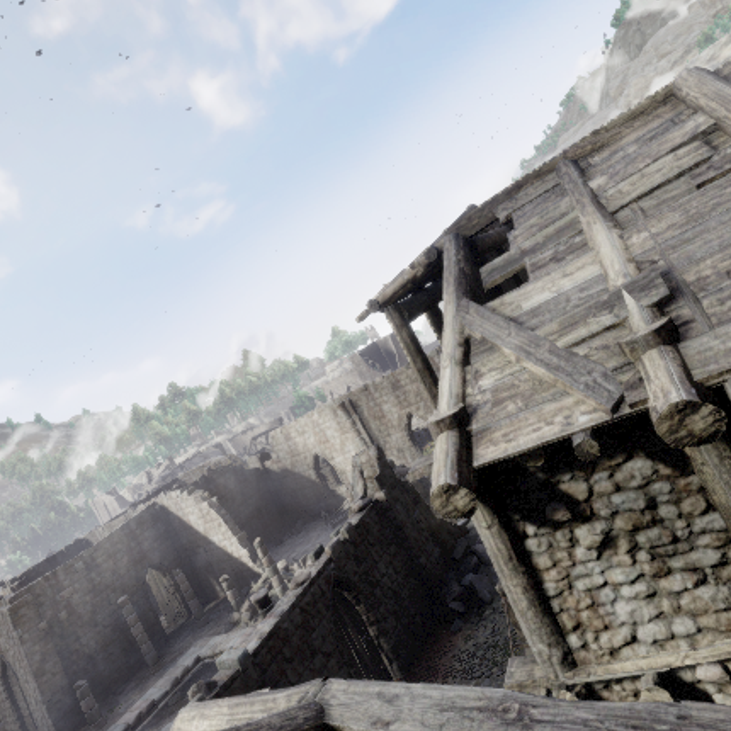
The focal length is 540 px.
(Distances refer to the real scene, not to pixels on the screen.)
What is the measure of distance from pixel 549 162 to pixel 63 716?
103ft

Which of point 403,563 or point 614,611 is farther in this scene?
point 403,563

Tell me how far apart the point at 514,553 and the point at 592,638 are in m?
1.25

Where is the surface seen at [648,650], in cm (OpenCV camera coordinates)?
(313, 319, 701)

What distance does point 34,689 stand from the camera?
83.5ft

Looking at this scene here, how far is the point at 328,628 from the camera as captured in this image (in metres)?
15.2

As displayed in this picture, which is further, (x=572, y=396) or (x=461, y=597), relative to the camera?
(x=461, y=597)

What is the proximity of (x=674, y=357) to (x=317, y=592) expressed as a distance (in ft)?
39.7

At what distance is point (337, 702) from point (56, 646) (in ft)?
97.0

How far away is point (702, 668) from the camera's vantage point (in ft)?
22.2

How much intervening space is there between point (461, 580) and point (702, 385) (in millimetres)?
15846

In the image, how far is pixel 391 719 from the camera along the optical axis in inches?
149

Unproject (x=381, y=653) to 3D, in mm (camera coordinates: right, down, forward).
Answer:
(319, 8359, 17001)

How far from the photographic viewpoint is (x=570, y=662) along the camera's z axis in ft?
24.2

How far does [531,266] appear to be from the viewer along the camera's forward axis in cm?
891

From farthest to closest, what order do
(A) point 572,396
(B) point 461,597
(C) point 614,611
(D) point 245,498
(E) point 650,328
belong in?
(D) point 245,498, (B) point 461,597, (C) point 614,611, (A) point 572,396, (E) point 650,328

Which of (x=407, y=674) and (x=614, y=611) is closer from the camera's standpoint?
(x=614, y=611)

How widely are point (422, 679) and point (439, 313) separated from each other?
1022cm

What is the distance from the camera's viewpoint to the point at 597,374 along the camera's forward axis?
645cm

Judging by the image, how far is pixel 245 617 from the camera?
27631 millimetres

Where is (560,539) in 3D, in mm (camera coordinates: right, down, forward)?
(2280, 2063, 7180)

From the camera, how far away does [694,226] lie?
711cm

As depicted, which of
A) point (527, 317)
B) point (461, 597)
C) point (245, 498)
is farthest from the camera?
point (245, 498)
